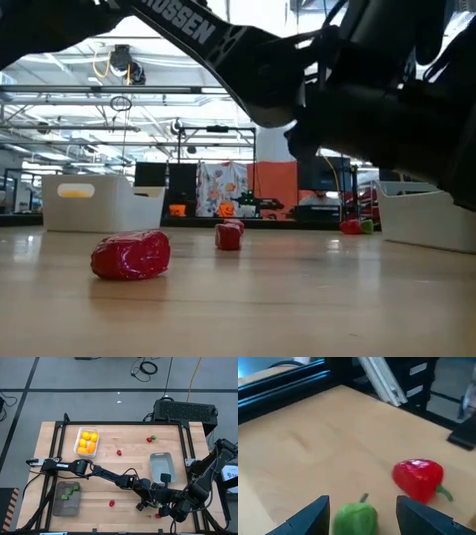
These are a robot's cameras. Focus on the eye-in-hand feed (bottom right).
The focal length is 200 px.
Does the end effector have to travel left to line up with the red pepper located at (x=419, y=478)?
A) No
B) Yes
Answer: A) No
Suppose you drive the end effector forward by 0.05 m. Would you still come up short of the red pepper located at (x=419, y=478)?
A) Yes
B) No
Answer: B) No
